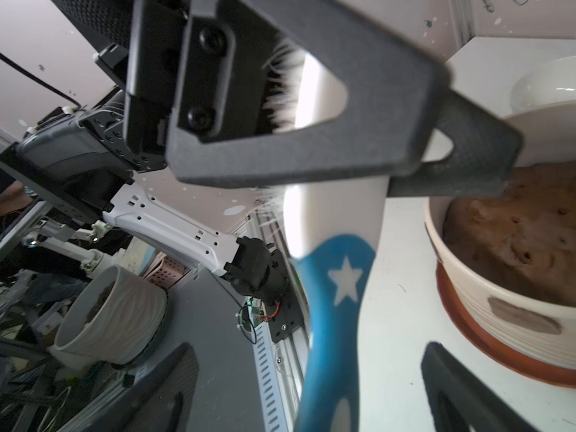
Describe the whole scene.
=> A dark gripper holds a brush with bristles and a patterned handle in front of the camera. On the right, a pot of brown soil sits on a white surface, with part of a white bowl behind it. On the left are a robot arm with black and white parts, another light-coloured pot, and a grey surface.
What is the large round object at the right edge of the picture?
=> A pot filled with brown soil
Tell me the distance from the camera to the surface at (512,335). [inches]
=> 8.7 in, roughly.
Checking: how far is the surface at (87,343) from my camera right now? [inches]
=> I'd say 24.2 in.
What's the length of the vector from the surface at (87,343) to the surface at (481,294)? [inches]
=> roughly 30.2 in
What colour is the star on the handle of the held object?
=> White
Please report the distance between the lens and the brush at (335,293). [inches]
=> 2.8 in, roughly.
